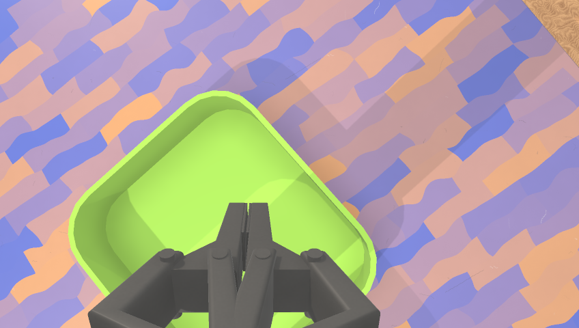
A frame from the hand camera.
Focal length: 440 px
**Question:** Tell me how far into the scene the bin @ <197, 192> sits, measured from the camera. Tell me briefly.
**Answer:** The camera is separated from the bin @ <197, 192> by 19.3 inches.

**Question:** What distance separates the spot at <565, 274> from the camera? Tell me briefly.
**Answer:** The camera is separated from the spot at <565, 274> by 18.0 inches.

**Question:** Tell me if the spot at <253, 165> is nearer to the camera than 40 inches. Yes or no?
**Answer:** yes

